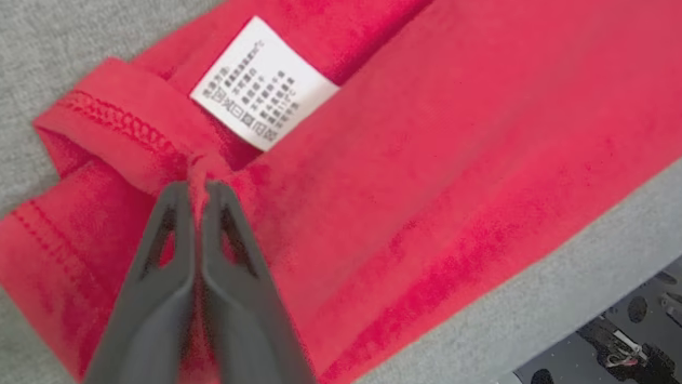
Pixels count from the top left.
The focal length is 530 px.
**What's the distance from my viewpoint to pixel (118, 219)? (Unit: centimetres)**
The depth of pixel (118, 219) is 12.6 cm.

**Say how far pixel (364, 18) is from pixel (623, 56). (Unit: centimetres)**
The straight-line distance between pixel (364, 18) and pixel (623, 56) is 9.5 cm.

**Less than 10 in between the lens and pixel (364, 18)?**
Yes

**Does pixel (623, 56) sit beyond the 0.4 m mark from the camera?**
No

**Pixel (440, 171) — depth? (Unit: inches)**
In camera coordinates, pixel (440, 171) has a depth of 6.2 in.

